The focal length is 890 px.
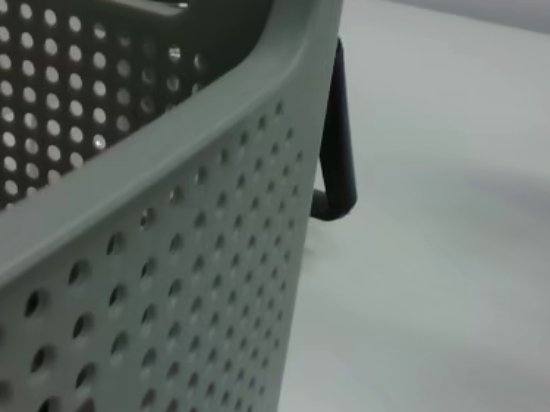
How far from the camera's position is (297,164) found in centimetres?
23.2

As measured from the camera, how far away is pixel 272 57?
7.05 inches

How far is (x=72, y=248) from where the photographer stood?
133 mm

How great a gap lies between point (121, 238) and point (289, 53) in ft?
0.19

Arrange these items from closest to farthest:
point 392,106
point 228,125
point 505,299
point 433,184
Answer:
1. point 228,125
2. point 505,299
3. point 433,184
4. point 392,106

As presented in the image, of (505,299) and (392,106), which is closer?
(505,299)

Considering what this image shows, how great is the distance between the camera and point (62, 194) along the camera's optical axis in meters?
0.12

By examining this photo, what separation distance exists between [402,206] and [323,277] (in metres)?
0.09

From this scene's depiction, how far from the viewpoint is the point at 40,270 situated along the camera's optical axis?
4.97 inches

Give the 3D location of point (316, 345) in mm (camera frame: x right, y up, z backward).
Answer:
(17, -57, -360)

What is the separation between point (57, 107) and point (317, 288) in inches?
5.52

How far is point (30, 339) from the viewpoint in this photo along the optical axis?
0.421 feet

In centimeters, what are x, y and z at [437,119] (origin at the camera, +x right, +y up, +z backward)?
(10.6, 5.6, -58.7)

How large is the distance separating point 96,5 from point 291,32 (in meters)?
0.14

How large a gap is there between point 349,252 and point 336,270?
0.02 m

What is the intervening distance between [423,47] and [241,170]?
557 mm

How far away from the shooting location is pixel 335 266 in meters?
0.42

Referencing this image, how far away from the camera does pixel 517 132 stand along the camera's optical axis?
0.58 metres

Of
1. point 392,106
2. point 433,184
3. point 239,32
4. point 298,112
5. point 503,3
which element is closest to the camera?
point 298,112

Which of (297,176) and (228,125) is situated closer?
(228,125)

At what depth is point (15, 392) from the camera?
0.13 meters

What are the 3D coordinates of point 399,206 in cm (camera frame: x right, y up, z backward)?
(6.6, 0.0, -47.4)

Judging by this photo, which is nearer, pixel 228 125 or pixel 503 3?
pixel 228 125
